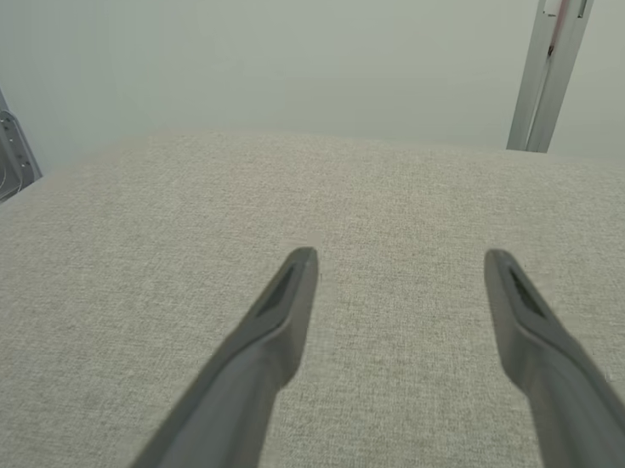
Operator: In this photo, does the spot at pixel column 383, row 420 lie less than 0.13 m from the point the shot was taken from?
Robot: no
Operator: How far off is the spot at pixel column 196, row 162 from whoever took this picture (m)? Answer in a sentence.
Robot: The spot at pixel column 196, row 162 lies at roughly 0.407 m from the camera.
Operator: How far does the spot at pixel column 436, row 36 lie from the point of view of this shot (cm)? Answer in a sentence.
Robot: In camera coordinates, the spot at pixel column 436, row 36 has a depth of 63.2 cm.
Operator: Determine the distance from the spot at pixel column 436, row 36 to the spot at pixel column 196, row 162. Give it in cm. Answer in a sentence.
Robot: From the spot at pixel column 436, row 36 to the spot at pixel column 196, row 162 it is 45.0 cm.
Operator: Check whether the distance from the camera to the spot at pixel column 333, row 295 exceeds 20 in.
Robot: no
